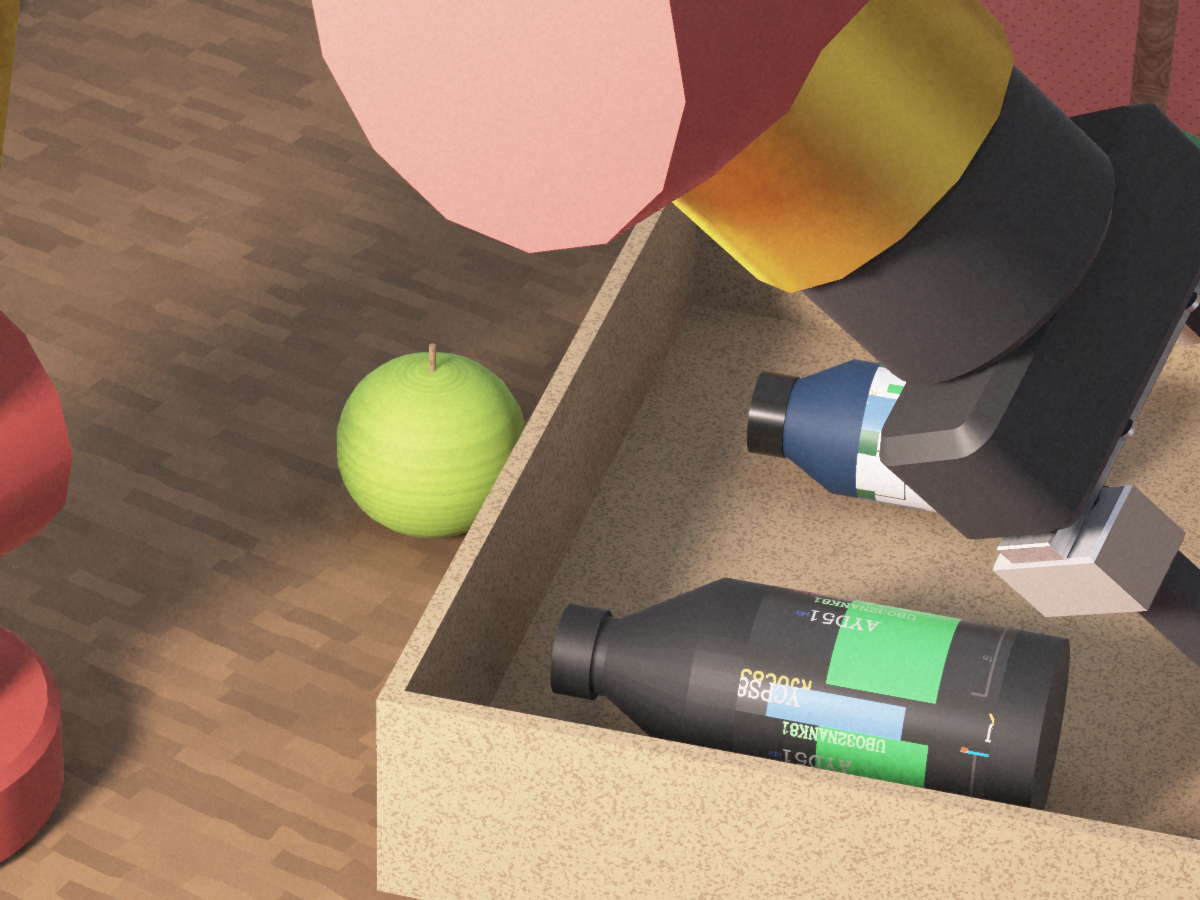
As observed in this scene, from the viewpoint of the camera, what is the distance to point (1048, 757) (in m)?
1.375

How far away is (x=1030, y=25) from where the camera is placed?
3.388 m

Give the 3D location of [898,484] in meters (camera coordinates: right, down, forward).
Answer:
(0.106, 0.012, 1.513)

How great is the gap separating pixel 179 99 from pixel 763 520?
38.9 cm

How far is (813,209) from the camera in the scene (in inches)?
33.72

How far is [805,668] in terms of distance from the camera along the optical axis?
1355 mm

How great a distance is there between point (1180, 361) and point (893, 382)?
146mm

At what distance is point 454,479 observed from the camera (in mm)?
1482

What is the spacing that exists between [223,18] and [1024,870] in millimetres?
712

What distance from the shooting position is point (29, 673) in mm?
1385

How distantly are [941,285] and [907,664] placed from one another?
492mm

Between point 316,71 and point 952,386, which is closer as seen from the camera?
point 952,386

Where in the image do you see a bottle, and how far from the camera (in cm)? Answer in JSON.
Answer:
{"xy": [830, 685], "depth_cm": 135.2}

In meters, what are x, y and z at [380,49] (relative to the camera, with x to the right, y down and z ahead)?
(-0.044, -0.079, 0.848)

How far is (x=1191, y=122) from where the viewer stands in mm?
3260

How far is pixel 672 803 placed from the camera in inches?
51.21

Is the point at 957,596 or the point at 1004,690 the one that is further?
the point at 957,596

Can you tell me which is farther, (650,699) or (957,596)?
(957,596)
